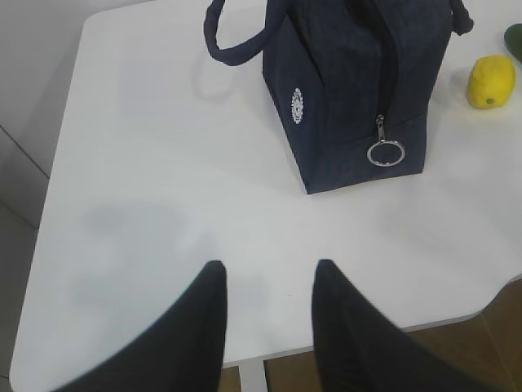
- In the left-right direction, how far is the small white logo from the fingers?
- 3.2 cm right
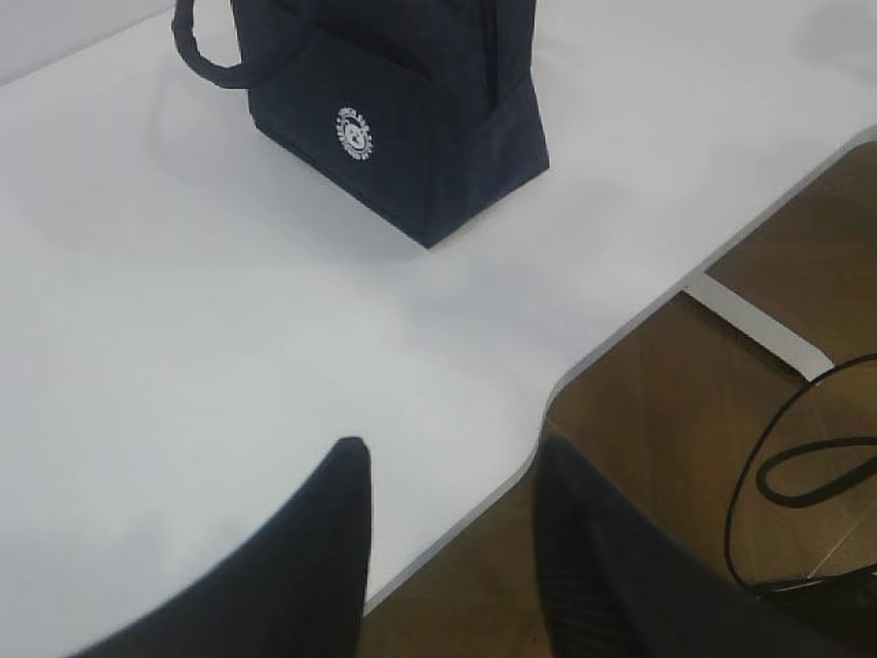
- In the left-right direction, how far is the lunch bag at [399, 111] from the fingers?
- 2.8 cm left
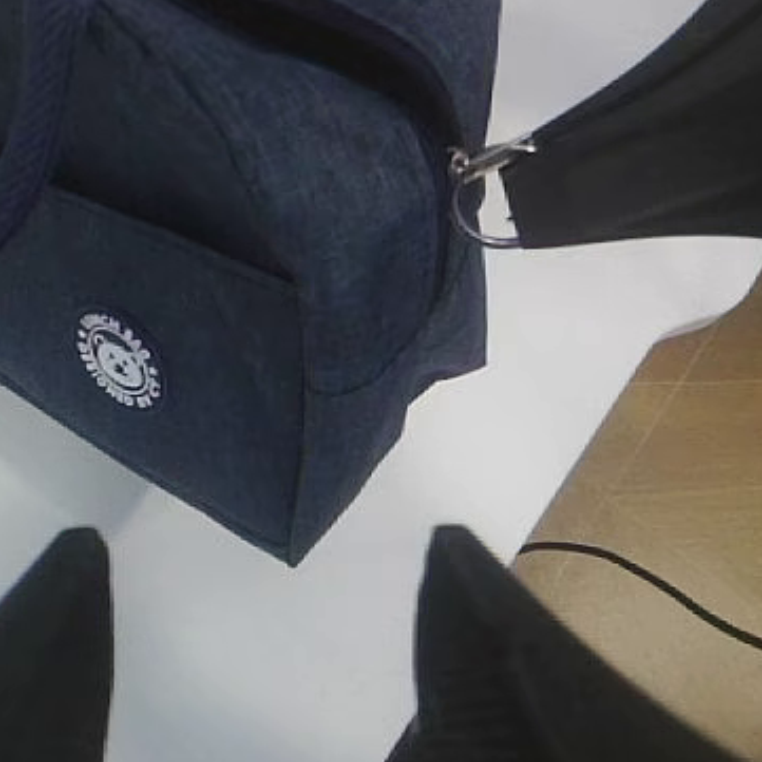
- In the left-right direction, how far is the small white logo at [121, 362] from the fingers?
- 3.8 cm left
